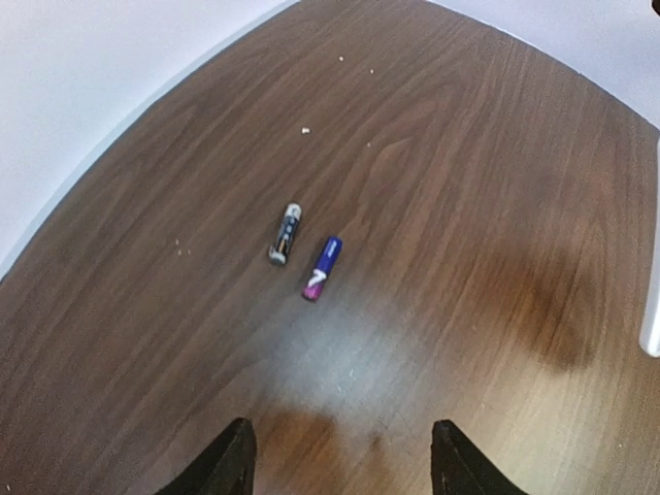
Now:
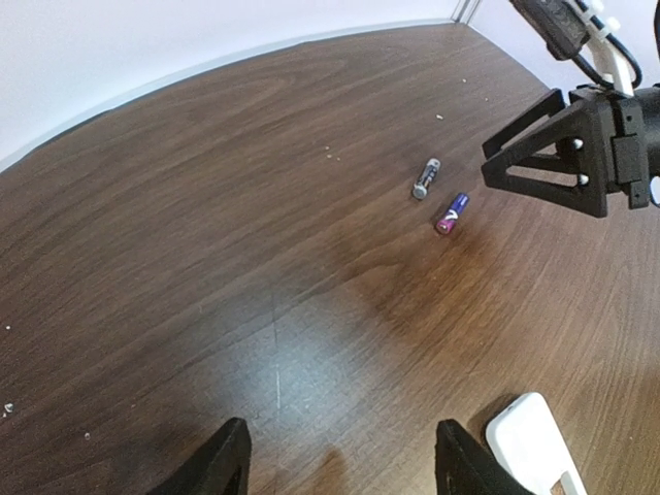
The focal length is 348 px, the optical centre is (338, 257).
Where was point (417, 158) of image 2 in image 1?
[275, 208]
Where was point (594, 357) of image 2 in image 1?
[556, 372]
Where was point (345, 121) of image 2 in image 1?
[193, 195]
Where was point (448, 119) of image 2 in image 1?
[317, 127]
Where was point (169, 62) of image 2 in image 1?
[40, 192]
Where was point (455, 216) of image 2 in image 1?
[321, 276]
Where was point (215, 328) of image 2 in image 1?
[127, 463]
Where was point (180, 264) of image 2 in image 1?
[89, 414]
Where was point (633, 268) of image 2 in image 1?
[610, 217]
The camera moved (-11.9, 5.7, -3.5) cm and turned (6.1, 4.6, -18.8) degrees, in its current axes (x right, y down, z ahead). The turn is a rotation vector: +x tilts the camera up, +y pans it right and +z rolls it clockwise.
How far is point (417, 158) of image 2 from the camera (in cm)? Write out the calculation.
Same point in image 1: (275, 208)
Lens distortion: small
Corrected for the turn = (275, 208) rotated by (-6.1, -4.6, 18.8) degrees = (260, 222)
Parallax in x = 260 - 417 = -157 px
Pixels from centre = 260 - 338 = -78 px
Depth = (focal length · move right - pixels from centre · move ahead) / parallax = (348 · (-11.9) - (-78) · (-3.5)) / (-157) = (-4141.2 - 273) / (-157) = -4414.2 / (-157) = 28.1 cm
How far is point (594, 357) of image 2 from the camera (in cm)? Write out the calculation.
Same point in image 1: (556, 372)
Lens distortion: too large to triangulate
Estimated depth ≈ 23.1 cm
